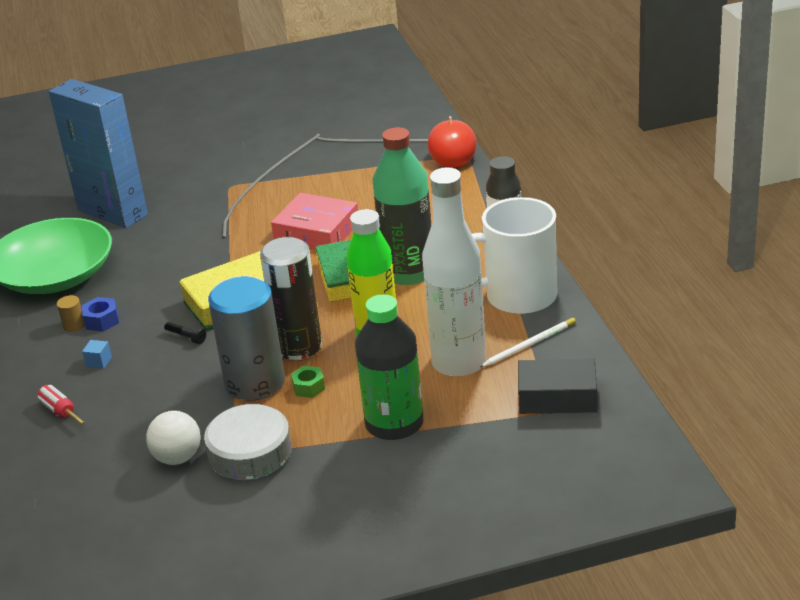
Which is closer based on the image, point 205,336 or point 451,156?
point 205,336

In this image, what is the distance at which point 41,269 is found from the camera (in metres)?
1.76

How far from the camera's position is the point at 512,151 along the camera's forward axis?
3.69 m

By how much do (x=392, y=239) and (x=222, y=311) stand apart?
0.27 m

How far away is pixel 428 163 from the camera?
190.7 cm

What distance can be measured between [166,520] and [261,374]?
0.653ft

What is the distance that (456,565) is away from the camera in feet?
4.22

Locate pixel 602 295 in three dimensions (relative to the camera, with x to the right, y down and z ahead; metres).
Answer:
(0.448, -0.010, 3.123)

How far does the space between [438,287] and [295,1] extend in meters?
1.60

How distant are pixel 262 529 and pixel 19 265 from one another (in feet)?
1.97

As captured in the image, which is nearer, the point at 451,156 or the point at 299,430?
the point at 299,430

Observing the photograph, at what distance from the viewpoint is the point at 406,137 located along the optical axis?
158.3 cm

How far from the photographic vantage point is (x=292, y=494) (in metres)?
1.39

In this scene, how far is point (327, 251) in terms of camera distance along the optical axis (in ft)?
5.57

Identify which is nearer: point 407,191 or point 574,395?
point 574,395

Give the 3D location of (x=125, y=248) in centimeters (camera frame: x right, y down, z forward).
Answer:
(-34.9, -6.5, 179.1)

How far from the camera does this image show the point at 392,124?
2.01 metres
